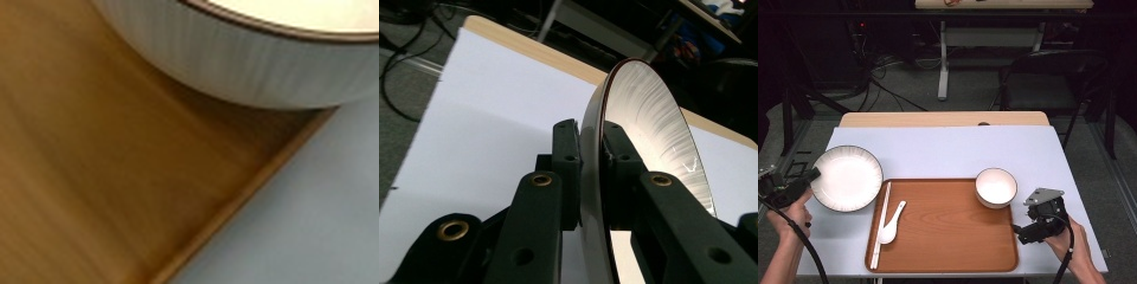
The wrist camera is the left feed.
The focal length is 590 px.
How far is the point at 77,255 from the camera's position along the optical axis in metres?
0.153

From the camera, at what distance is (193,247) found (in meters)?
0.149

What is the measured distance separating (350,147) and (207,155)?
4.5 cm

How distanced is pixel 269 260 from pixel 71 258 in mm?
54

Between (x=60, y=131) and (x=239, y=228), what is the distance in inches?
2.24

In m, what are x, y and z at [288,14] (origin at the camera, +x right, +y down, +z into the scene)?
(0.032, -0.040, 0.192)

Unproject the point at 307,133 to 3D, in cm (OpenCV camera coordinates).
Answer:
(3.4, -0.2, 16.9)

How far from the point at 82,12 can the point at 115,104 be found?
3.3 centimetres

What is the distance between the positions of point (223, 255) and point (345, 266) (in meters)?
0.035

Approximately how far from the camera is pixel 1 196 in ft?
0.518

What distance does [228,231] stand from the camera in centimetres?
16.4

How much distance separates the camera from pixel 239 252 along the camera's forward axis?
161 mm

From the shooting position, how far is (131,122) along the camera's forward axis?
0.561 feet

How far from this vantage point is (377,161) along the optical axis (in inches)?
6.99

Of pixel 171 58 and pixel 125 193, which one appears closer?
pixel 171 58

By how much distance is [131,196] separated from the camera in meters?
0.161

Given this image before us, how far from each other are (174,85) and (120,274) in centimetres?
5.9

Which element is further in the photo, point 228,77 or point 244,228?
point 244,228

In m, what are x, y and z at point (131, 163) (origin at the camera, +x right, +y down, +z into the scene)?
(-0.016, 0.006, 0.165)

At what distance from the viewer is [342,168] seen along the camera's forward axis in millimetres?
175
